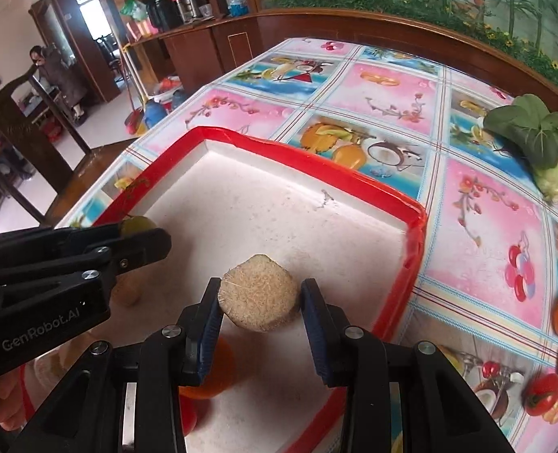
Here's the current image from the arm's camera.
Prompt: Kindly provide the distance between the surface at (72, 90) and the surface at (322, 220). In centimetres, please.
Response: about 374.2 cm

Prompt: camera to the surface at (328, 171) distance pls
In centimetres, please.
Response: about 15.7 cm

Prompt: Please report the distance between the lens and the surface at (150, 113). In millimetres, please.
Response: about 1272 mm

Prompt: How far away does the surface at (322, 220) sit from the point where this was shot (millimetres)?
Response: about 164 mm

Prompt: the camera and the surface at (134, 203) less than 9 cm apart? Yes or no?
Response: no

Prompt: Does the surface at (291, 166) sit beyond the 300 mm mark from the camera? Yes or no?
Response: no

